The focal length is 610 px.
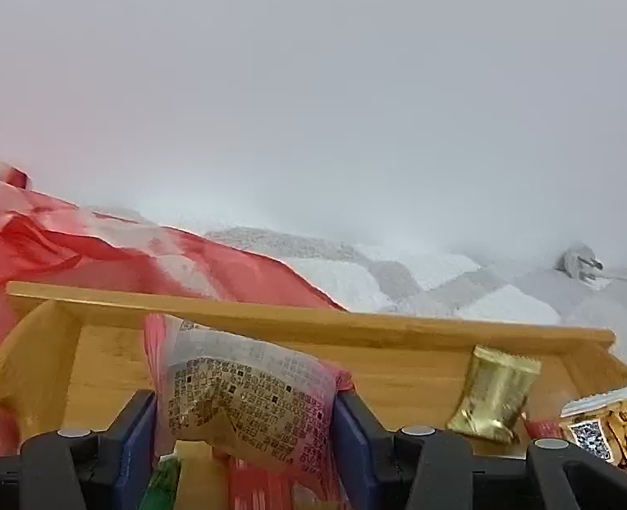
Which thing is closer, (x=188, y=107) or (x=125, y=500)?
(x=125, y=500)

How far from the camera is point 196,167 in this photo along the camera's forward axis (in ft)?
1.596

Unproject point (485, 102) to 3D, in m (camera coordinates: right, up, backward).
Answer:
(0.142, 0.123, -0.478)

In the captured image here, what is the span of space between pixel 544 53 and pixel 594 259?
0.698 feet

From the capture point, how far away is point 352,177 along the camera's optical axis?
0.506 m

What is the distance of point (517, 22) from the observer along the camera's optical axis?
440 mm

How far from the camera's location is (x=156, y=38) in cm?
42.3

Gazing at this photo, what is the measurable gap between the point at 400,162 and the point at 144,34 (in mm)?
228

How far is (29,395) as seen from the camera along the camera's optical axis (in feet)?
0.880

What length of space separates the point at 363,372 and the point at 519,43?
288 mm

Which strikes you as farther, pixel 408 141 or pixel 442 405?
pixel 408 141

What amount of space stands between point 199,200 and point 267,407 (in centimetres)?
38.3

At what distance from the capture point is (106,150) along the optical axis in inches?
18.47

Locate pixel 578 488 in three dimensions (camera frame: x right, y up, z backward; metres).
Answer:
(0.043, -0.037, -0.088)

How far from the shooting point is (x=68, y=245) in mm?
394

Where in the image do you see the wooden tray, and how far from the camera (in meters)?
[57, 363], 0.298 meters

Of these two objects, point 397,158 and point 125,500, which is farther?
point 397,158

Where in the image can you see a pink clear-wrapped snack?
[244, 406]

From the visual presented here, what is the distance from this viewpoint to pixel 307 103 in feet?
1.528
